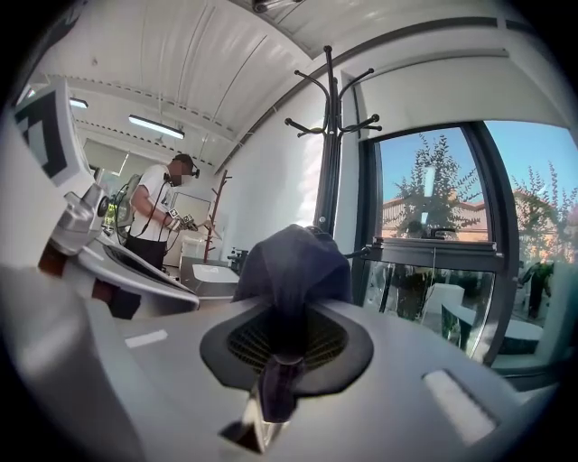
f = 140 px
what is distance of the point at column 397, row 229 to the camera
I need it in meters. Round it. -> Maybe 0.61 meters.
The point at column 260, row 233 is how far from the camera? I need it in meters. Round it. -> It's roughly 0.97 meters from the lens.
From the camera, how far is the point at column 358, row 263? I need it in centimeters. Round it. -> Roughly 69 centimeters.
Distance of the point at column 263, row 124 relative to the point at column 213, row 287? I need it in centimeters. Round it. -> 217 centimeters or so.
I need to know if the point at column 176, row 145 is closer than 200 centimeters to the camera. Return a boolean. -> False
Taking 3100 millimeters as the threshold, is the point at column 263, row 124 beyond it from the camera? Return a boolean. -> False
